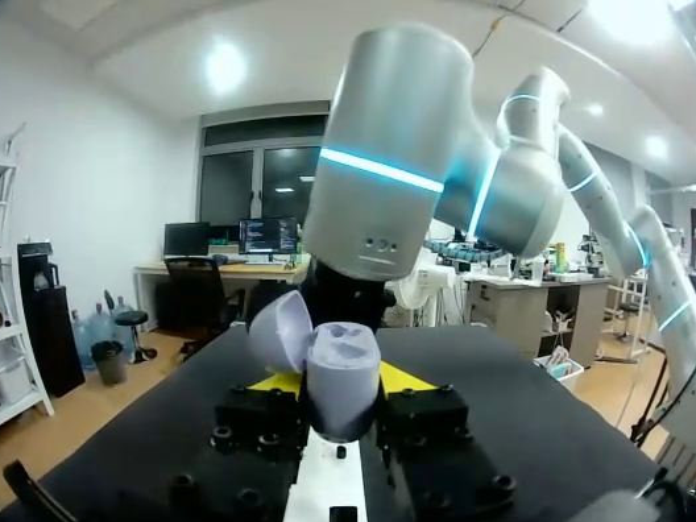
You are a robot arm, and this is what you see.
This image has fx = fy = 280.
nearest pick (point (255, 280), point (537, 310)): point (537, 310)
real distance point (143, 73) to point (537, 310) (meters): 3.47
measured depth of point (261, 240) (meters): 2.57
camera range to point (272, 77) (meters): 2.11
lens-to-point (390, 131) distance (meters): 0.15
